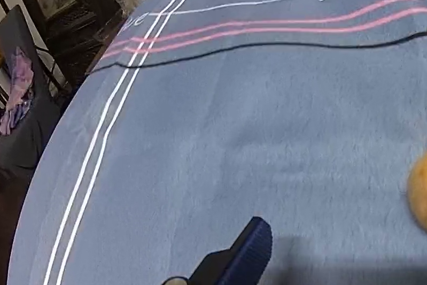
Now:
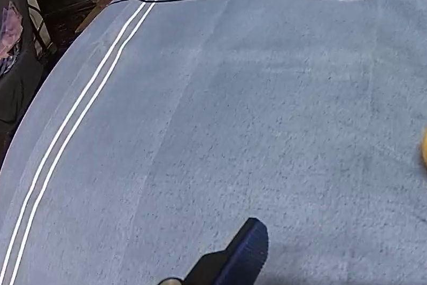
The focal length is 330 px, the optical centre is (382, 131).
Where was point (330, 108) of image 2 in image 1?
[378, 239]
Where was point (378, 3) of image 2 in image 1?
[419, 51]
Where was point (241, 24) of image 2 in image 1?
[242, 100]
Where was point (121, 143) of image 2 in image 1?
[121, 277]
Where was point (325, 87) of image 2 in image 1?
[367, 204]
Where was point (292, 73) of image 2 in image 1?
[317, 182]
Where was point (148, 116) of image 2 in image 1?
[145, 243]
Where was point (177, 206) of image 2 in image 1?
out of view
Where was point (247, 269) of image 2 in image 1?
on the gripper
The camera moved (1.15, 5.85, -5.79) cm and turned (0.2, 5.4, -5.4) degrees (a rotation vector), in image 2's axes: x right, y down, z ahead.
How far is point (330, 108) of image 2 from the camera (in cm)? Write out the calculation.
Same point in image 1: (378, 239)
Lens distortion: too large to triangulate
Depth by eye ≈ 19.0 cm
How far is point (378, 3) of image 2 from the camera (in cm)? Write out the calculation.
Same point in image 1: (419, 51)
Lens distortion: too large to triangulate
Depth by eye ≈ 25.7 cm
